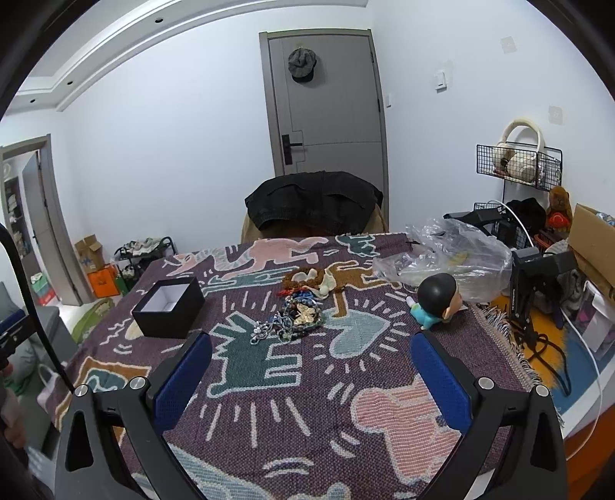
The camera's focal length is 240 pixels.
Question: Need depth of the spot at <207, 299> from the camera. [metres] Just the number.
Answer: 0.459

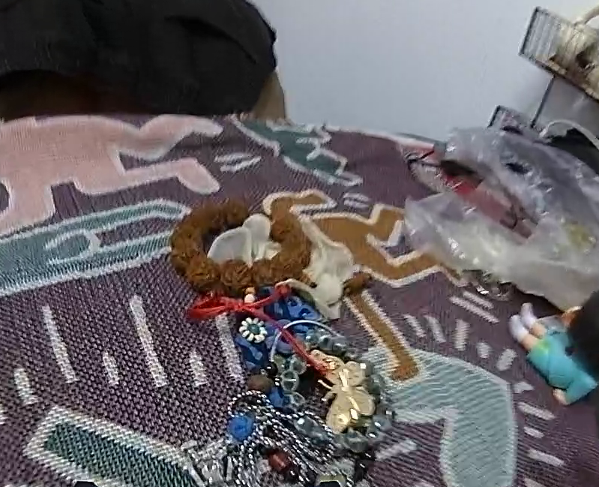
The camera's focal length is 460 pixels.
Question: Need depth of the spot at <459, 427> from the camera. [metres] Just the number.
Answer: 0.232

